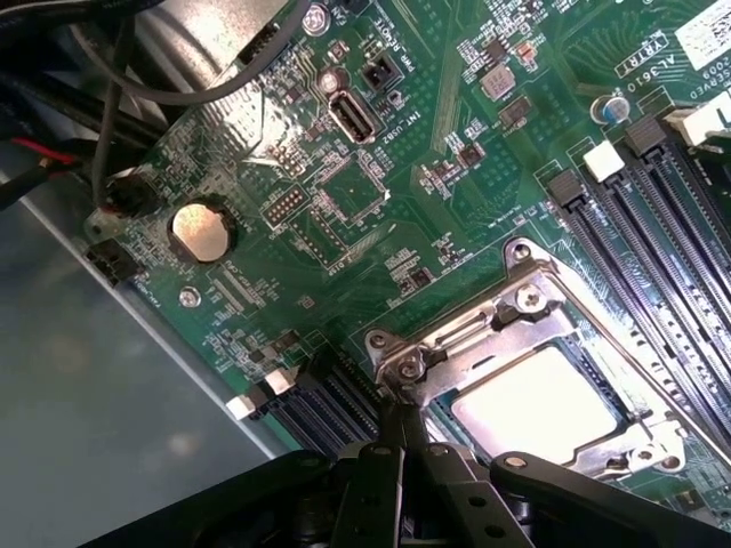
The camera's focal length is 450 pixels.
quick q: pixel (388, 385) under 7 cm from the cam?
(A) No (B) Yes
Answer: (A)
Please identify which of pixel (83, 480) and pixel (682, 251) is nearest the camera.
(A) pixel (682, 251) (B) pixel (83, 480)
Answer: (A)
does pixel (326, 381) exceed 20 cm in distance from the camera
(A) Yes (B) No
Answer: (B)
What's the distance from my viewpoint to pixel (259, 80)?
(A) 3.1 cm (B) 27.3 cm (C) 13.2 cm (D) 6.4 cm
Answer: (C)
